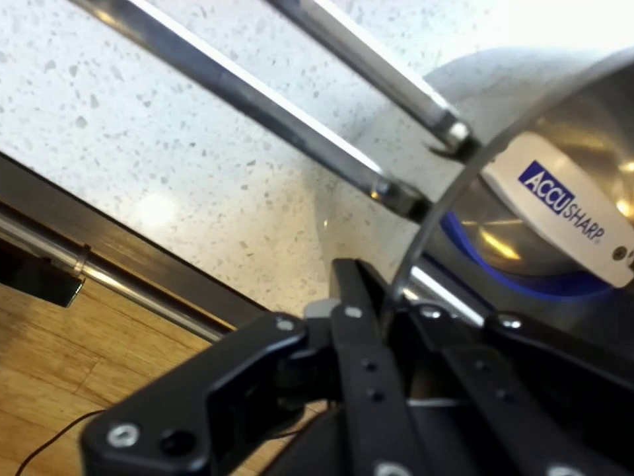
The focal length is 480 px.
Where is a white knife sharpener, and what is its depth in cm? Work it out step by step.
Position in the image: (570, 208)
Opposite edges: (544, 238), (594, 182)
Apparent size = √((594 - 544)² + (238 - 182)²) = 75 px
Real size ≈ 2.9 cm
Depth = focal length × real size / apparent size = 480 × 2.9 / 75 = 18.6 cm
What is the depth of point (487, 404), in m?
0.086
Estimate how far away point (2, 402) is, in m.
1.268
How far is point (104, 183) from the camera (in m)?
0.215
